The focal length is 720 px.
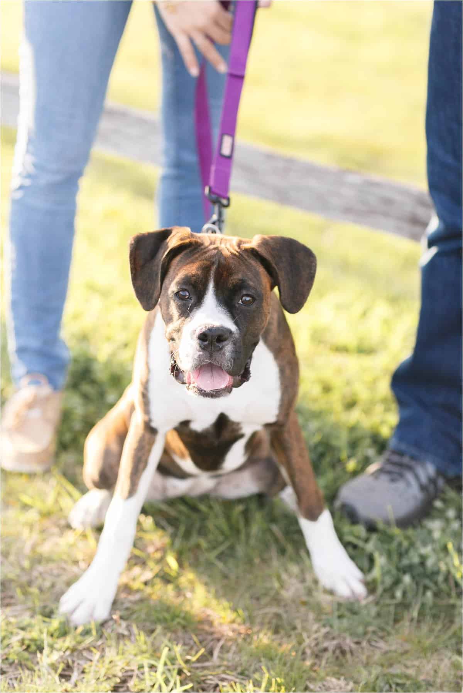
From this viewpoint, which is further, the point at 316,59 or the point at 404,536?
the point at 316,59

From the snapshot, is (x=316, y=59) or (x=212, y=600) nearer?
(x=212, y=600)

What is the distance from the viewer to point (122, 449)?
291 cm

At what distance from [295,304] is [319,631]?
1.24 metres

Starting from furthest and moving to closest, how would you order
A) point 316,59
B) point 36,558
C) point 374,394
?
point 316,59, point 374,394, point 36,558

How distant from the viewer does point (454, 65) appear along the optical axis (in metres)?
2.77

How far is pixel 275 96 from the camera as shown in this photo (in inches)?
415

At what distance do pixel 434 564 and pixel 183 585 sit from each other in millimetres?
1001

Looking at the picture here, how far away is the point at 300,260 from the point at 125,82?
8.52 metres

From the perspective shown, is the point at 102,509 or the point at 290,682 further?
the point at 102,509

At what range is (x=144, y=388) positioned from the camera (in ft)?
8.27

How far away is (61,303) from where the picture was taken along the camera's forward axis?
3424 mm

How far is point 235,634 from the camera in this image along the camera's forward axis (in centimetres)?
266

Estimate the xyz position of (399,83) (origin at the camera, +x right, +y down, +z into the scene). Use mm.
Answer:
(2662, -4159, 11430)

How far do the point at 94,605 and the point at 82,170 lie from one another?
182 centimetres

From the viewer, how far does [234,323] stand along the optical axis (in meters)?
2.23

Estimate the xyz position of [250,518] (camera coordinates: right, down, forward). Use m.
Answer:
(0.09, 0.75, 3.16)

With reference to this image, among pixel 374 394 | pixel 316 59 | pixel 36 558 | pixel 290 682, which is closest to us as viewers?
pixel 290 682

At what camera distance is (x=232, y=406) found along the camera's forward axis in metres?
2.50

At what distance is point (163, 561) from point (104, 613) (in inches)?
15.1

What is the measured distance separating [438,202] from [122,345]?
202 centimetres

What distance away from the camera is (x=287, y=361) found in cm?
257

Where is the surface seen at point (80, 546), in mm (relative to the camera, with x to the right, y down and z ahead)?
(-631, 832, 3012)
